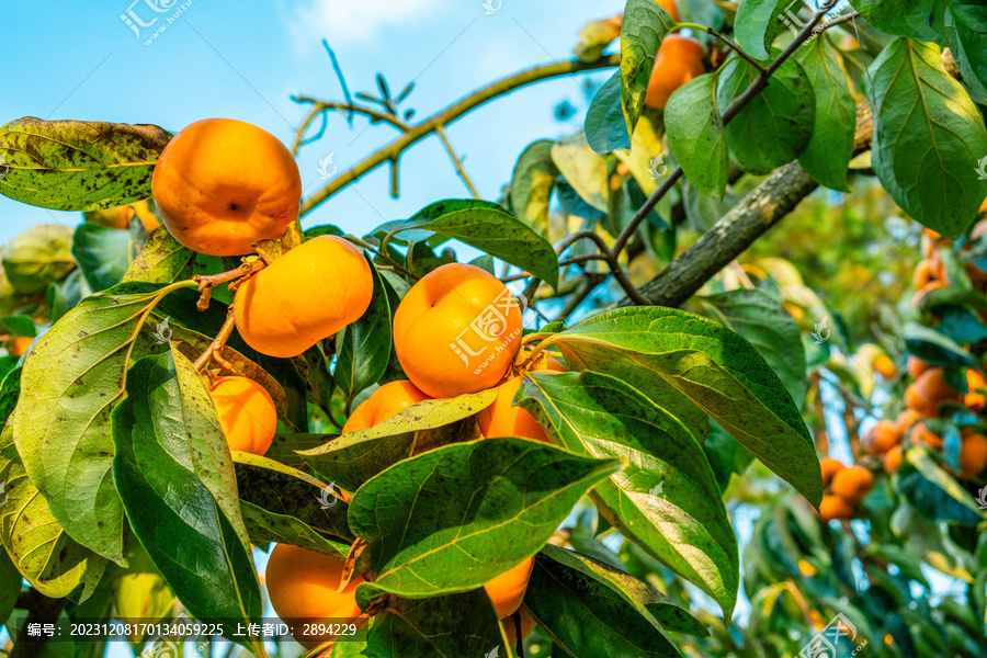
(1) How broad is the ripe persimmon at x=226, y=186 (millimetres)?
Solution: 66 mm.
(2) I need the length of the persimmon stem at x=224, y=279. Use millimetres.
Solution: 36 mm.
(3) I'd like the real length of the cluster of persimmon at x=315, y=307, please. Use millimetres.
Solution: 265 mm.
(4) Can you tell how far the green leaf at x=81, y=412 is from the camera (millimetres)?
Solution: 374 mm.
